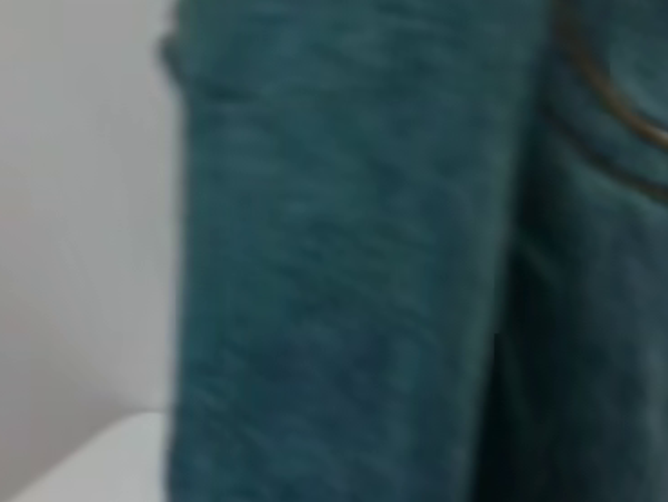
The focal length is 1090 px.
Q1. Going by depth from the camera, is the point at (19,330) the nearer one relative to the point at (105,0)? (Y/N)
A1. N

Q2. Can you estimate how far the point at (102,118) is from the point at (105,0) (millimetres)? Number only.
A2. 77

Q3. distance from camera to the point at (143,209) (millimetres)? Number only.
A3. 626

Q4. Checking: how far is the point at (0,278) from the point at (19,330) (millimetres)? Number only.
A4. 45

